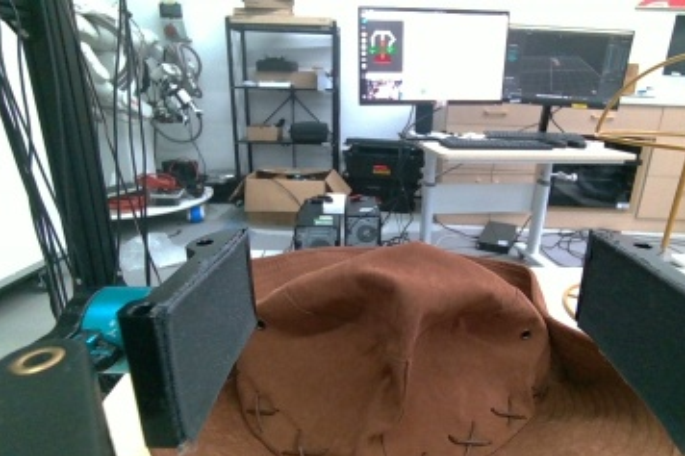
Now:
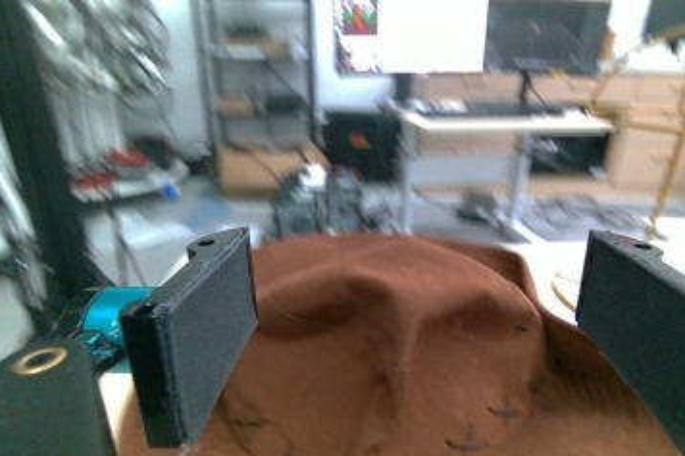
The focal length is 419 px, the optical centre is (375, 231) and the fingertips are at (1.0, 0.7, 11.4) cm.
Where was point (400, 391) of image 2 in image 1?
[404, 382]
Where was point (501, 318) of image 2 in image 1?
[505, 321]
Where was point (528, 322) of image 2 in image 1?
[532, 327]
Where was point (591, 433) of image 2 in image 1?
[593, 435]
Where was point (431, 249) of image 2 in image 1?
[438, 252]
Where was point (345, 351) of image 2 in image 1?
[353, 346]
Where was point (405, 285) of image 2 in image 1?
[410, 282]
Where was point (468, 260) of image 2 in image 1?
[473, 264]
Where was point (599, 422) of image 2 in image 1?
[601, 425]
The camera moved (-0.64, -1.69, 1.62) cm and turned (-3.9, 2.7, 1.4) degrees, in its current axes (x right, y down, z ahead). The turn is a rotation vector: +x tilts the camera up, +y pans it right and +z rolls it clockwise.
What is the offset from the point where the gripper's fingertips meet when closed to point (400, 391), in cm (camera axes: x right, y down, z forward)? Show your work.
Match in image 1: (404, 382)
Lens distortion: small
With the camera's turn undone = (404, 382) rotated by (3.9, -2.7, -1.4) degrees = (387, 350)
Parallax in y = 350 - 391 = -41 px
Pixels from centre = 350 - 231 = 119 px
Depth = (focal length * move down - pixels from centre * move ahead) / parallax = (419 * (-1.69) - 119 * 1.62) / (-41) = (-708.11 - 192.78) / (-41) = -900.89 / (-41) = 22.0 cm
Right of the camera = (x - centre x) * depth / focal length = (400 - 375) * 22.0 / 419 = 1.3 cm
Down from the camera = (y - centre y) * depth / focal length = (391 - 231) * 22.0 / 419 = 8.4 cm
From the fingertips = (right, down, depth) - fingertips = (1.3, 8.4, 22.0) - (1.0, 0.7, 11.4) = (0.3, 7.7, 10.6) cm
Between the fingers? no
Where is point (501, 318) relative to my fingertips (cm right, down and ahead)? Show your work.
Match in image 1: (505, 321)
Lens distortion: small
With the camera's turn undone = (505, 321) rotated by (3.9, -2.7, -1.4) degrees = (484, 288)
Parallax in y = 288 - 318 = -30 px
Pixels from centre = 288 - 231 = 57 px
Depth = (focal length * move down - pixels from centre * move ahead) / parallax = (419 * (-1.69) - 57 * 1.62) / (-30) = (-708.11 - 92.34) / (-30) = -800.45 / (-30) = 26.7 cm
Right of the camera = (x - centre x) * depth / focal length = (501 - 375) * 26.7 / 419 = 8.0 cm
Down from the camera = (y - centre y) * depth / focal length = (318 - 231) * 26.7 / 419 = 5.5 cm
From the fingertips = (right, down, depth) - fingertips = (8.0, 5.5, 26.7) - (1.0, 0.7, 11.4) = (7.0, 4.8, 15.3) cm
Between the fingers? no
